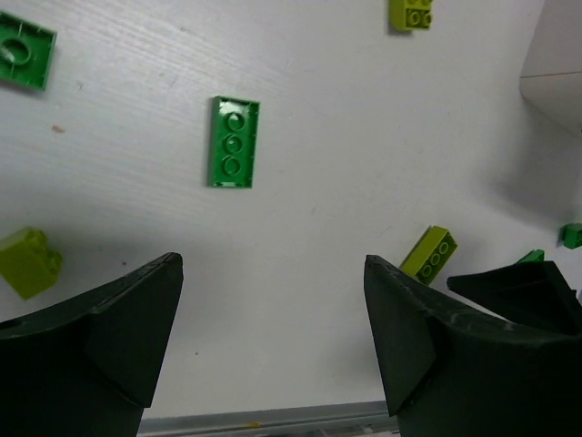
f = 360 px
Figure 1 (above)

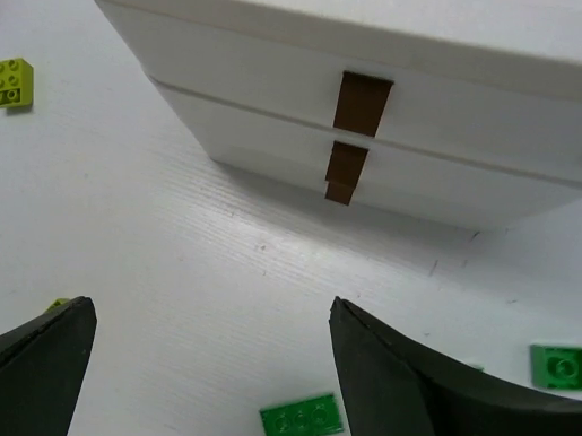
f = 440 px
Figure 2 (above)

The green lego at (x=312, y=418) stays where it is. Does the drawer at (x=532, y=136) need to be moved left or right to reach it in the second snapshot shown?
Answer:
left
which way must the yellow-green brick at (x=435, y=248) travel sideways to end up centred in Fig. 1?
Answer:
left
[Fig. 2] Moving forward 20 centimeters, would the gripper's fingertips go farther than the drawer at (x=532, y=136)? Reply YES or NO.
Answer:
YES
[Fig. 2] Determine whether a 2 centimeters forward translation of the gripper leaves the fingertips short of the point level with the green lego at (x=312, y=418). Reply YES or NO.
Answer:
YES
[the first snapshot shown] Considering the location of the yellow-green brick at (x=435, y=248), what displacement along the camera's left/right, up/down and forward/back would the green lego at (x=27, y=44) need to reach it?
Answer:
29 centimeters right, 12 centimeters down and 20 centimeters forward
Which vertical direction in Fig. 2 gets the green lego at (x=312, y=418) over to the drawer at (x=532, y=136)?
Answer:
up
